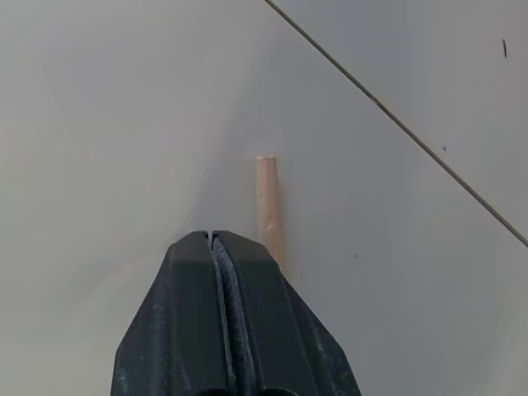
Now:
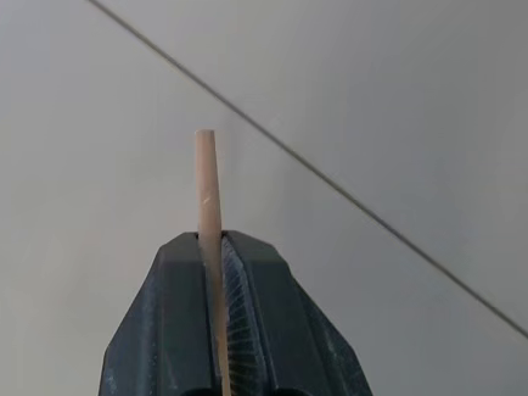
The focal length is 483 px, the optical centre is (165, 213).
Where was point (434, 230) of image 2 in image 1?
[361, 45]
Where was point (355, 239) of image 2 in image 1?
[272, 50]
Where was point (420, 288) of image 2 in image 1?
[342, 109]
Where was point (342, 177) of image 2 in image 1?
out of view
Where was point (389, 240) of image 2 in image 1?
[311, 54]
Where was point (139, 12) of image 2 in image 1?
out of view
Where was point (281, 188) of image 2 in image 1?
out of view
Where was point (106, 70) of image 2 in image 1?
out of view
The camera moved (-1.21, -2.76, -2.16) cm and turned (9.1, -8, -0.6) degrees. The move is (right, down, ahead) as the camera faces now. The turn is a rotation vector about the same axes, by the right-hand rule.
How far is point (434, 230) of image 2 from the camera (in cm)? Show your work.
Same point in image 1: (361, 45)
Lens distortion: small
With the camera's turn undone = (361, 45) rotated by (-9.1, 8, 0.6) degrees = (436, 121)
Parallax in y = 121 - 230 = -109 px
Pixels from centre = 121 - 213 = -92 px
Depth = (focal length · move down - pixels from centre · move ahead) / parallax = (483 · (-2.76) - (-92) · (-2.16)) / (-109) = (-1333.08 - 198.72) / (-109) = -1531.8 / (-109) = 14.1 cm
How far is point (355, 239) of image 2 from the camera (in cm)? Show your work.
Same point in image 1: (272, 50)
Lens distortion: small
With the camera's turn undone = (272, 50) rotated by (-9.1, 8, 0.6) degrees = (341, 128)
Parallax in y = 128 - 239 = -111 px
Pixels from centre = 128 - 213 = -85 px
Depth = (focal length · move down - pixels from centre · move ahead) / parallax = (483 · (-2.76) - (-85) · (-2.16)) / (-111) = (-1333.08 - 183.6) / (-111) = -1516.68 / (-111) = 13.7 cm
